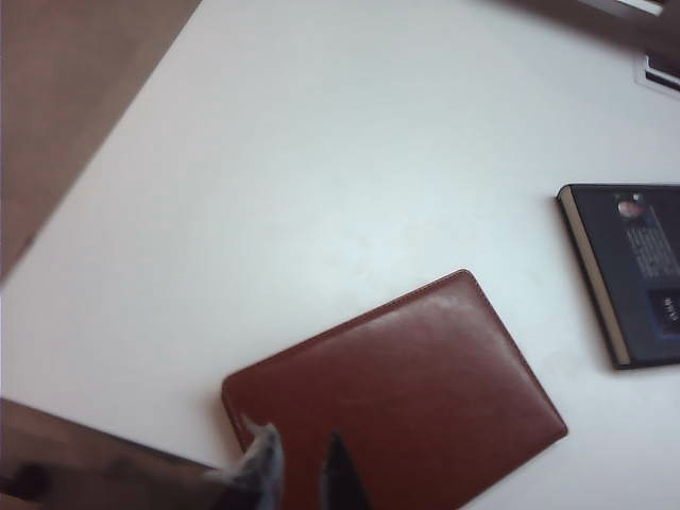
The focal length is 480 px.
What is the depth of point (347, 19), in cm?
55.3
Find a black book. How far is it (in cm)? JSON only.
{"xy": [638, 265], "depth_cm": 44.5}
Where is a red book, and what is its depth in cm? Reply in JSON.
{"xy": [403, 392], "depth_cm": 35.0}
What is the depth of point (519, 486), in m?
0.360
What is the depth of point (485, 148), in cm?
50.6
